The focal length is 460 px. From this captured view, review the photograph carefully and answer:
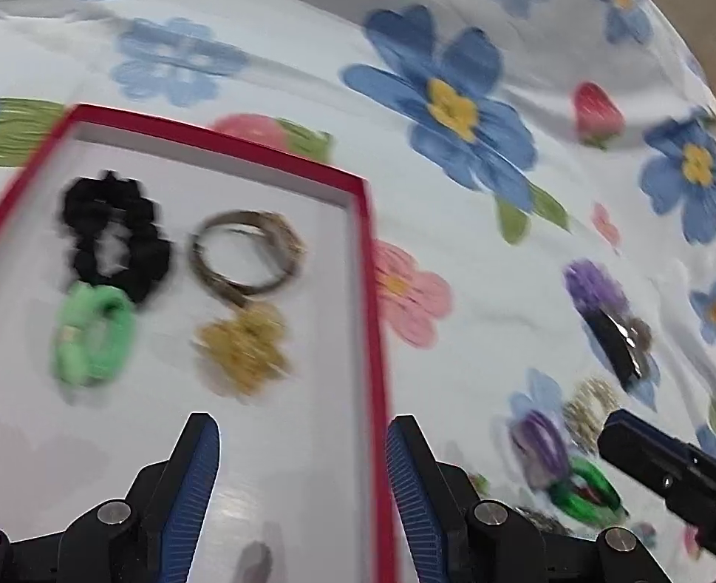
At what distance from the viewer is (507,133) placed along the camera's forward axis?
1.781 feet

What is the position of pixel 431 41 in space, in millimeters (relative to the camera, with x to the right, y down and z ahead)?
(95, -296, 483)

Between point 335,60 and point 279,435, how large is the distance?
37.0 centimetres

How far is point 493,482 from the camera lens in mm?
252

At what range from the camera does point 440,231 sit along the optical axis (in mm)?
362

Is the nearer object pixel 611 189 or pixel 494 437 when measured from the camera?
pixel 494 437

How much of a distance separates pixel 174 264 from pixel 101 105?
15.6 cm

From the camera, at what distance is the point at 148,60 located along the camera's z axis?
31.2 cm

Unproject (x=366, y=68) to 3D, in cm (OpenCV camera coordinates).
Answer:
(1.5, -23.5, 44.2)

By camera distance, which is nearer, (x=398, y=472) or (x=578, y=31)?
(x=398, y=472)

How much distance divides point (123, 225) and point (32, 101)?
0.451 ft

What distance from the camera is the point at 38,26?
10.13 inches

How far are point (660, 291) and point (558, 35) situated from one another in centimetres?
43.0

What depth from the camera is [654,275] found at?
649 millimetres

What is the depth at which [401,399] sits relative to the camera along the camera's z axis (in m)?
0.25

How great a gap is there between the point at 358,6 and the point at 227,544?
19.50 inches

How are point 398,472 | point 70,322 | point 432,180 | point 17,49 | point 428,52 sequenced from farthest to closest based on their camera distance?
point 428,52 > point 432,180 > point 17,49 > point 70,322 > point 398,472

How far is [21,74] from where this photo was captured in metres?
0.24

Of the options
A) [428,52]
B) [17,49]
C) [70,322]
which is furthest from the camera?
[428,52]

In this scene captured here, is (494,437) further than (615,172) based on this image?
No

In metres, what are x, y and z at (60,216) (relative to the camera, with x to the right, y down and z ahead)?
(-0.159, -0.043, 0.207)

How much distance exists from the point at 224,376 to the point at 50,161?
0.17 m

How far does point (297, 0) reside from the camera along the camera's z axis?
1.320 feet
